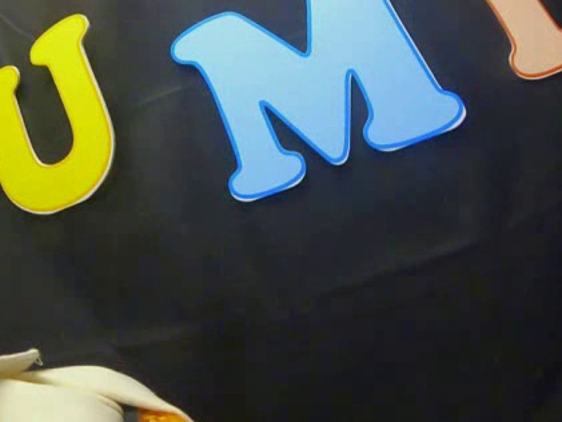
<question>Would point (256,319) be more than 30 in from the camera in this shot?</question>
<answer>no</answer>
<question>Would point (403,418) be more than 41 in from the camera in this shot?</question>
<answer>no</answer>
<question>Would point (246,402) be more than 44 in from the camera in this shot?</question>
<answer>no</answer>
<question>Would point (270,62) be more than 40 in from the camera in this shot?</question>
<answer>no</answer>
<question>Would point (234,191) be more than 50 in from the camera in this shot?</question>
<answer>no</answer>
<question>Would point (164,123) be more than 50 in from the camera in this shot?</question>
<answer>no</answer>
